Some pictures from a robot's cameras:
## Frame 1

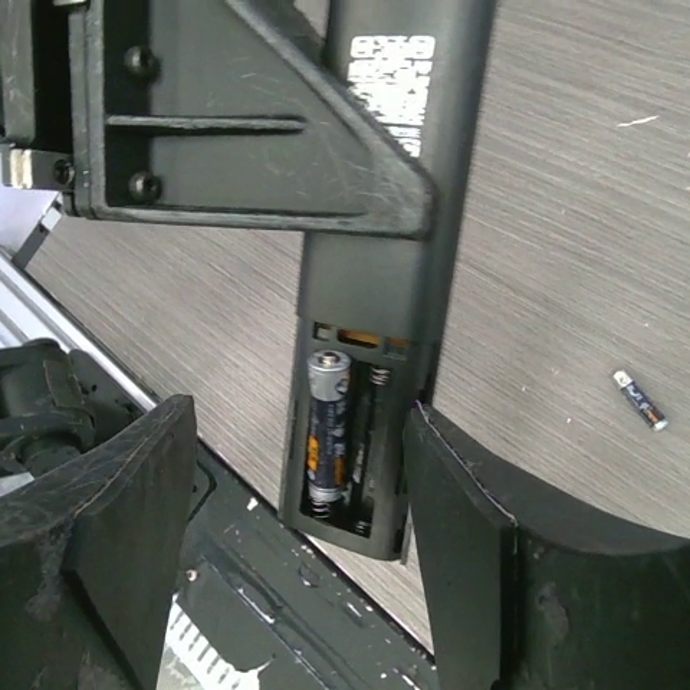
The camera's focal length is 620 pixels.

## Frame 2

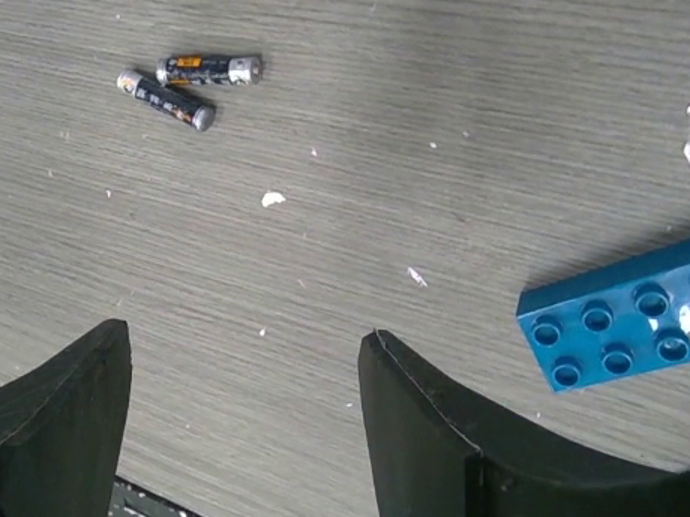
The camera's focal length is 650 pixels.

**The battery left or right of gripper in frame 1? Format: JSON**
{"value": "right"}

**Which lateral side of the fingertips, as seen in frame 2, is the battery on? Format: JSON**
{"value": "left"}

